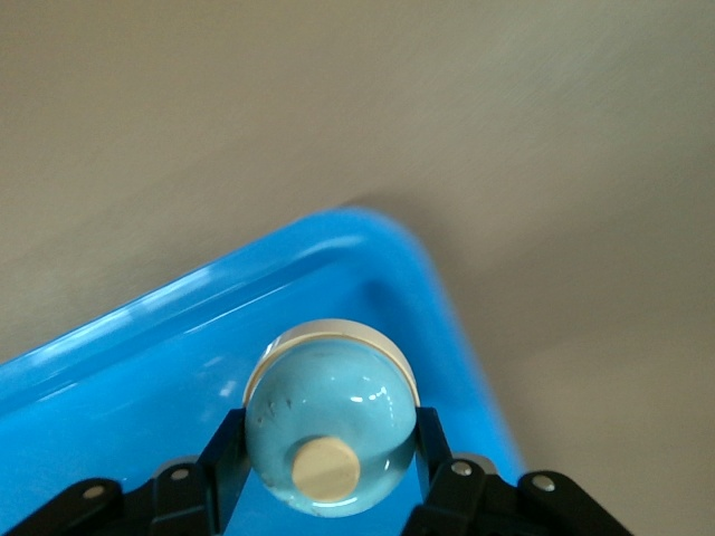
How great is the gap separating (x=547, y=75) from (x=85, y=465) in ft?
0.96

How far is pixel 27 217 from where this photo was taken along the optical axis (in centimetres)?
20.4

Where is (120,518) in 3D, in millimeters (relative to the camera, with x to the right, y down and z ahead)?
(-58, 60, 103)

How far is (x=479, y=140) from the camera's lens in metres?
0.19

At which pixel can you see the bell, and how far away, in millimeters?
(327,430), 125 millimeters

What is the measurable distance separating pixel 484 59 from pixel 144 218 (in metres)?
0.17

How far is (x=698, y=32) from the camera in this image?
180 mm

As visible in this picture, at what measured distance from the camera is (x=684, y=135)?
187 millimetres

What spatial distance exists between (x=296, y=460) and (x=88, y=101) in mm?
181

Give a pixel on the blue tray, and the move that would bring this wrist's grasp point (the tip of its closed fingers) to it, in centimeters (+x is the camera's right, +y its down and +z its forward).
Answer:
(134,367), offset (-10.1, -1.1, 4.9)

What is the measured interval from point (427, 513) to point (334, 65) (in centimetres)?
17.2

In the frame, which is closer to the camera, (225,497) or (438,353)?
(225,497)

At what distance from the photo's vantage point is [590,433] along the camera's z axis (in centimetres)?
21.5

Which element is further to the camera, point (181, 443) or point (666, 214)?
point (181, 443)

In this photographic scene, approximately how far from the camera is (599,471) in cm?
21.8

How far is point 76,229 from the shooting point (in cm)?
20.4

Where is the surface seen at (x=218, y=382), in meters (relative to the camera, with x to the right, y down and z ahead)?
(-0.070, 0.056, 0.213)

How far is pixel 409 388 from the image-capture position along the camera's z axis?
0.479ft

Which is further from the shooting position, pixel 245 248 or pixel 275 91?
pixel 275 91
